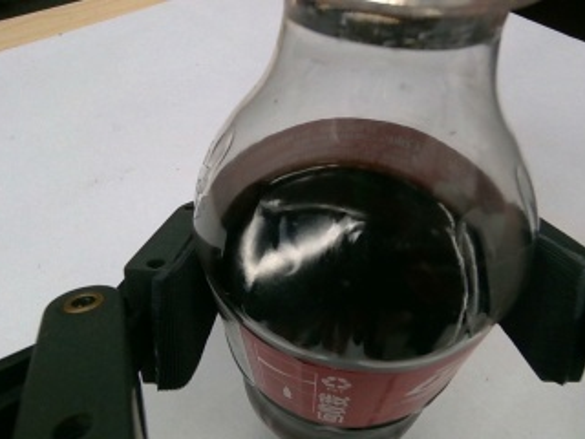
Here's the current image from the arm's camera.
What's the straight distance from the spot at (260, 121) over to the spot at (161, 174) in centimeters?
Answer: 19.7
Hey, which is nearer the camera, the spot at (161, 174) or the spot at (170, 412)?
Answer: spot at (170, 412)
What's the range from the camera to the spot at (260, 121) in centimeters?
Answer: 7.3
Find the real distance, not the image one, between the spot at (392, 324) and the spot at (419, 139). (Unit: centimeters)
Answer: 3.2
